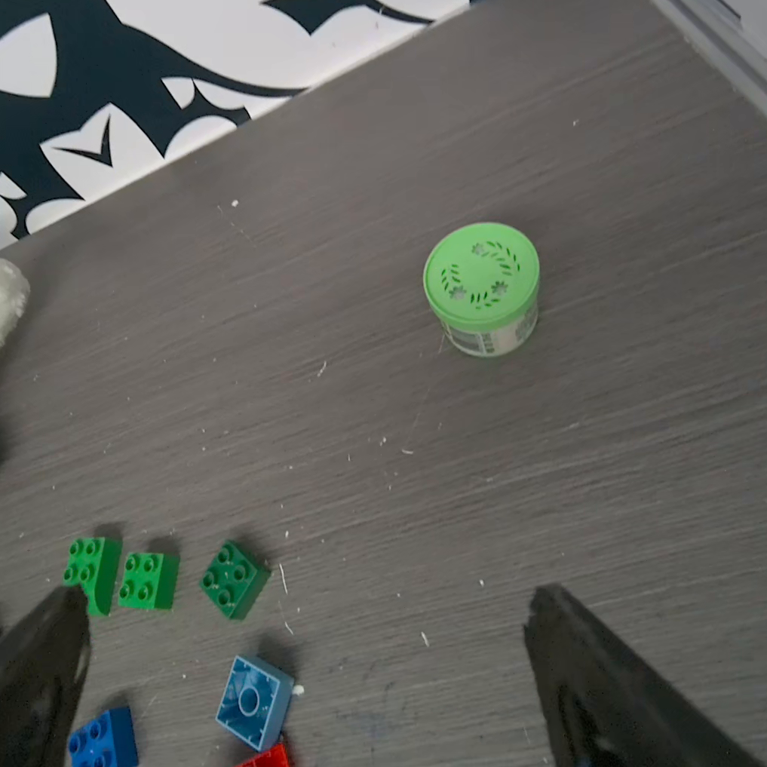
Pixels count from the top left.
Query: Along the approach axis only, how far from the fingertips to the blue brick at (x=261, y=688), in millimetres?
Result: 104
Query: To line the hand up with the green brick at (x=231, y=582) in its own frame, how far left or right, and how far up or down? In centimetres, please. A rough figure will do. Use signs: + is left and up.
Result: 6, -19
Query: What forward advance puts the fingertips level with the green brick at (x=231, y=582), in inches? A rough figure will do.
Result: 6
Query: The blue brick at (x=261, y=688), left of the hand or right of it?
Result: left
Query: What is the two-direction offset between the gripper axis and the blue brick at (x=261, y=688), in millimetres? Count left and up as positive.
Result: 33, -208
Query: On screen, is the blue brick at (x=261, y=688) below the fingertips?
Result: yes
